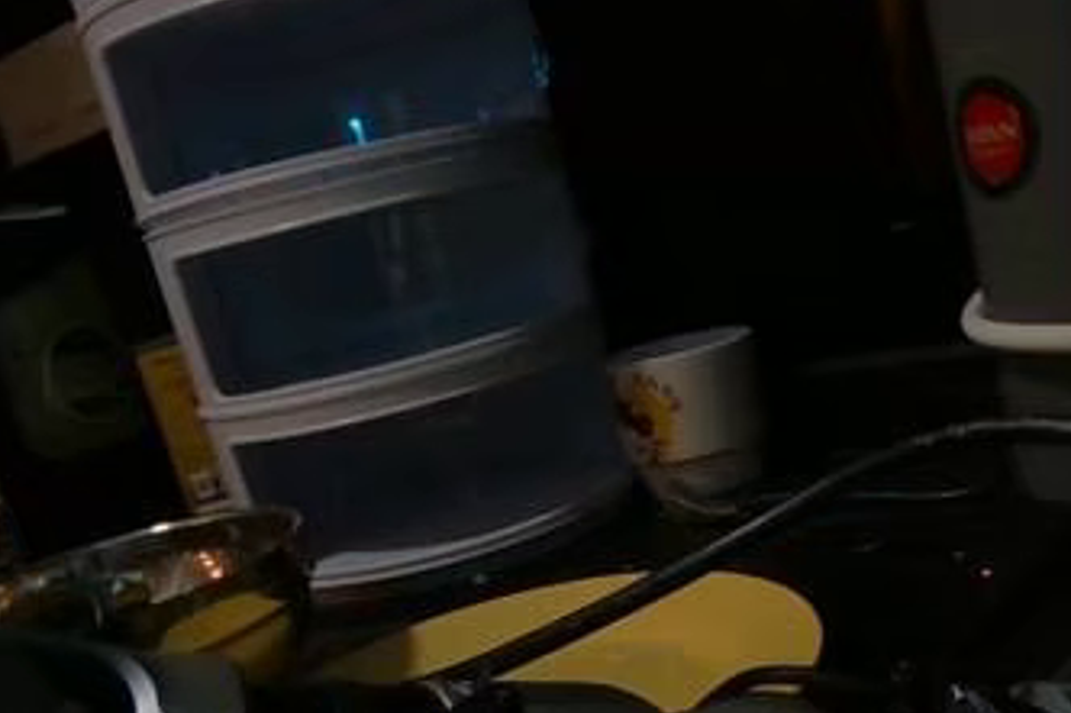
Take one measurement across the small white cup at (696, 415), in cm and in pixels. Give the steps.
Physical span: about 7.6 cm
Edges: (620, 428), (757, 405)
Apparent span = sqrt((757 - 620)^2 + (428 - 405)^2) = 139 px
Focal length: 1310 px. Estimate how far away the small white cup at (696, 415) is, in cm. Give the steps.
Depth = focal length * physical span / apparent span = 1310 * 7.6 / 139 = 71.6 cm
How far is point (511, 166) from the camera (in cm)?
66.6
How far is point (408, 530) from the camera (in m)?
0.71
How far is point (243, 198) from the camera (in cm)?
63.3
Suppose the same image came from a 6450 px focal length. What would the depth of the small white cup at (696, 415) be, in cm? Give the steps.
Depth = focal length * physical span / apparent span = 6450 * 7.6 / 139 = 352.7 cm
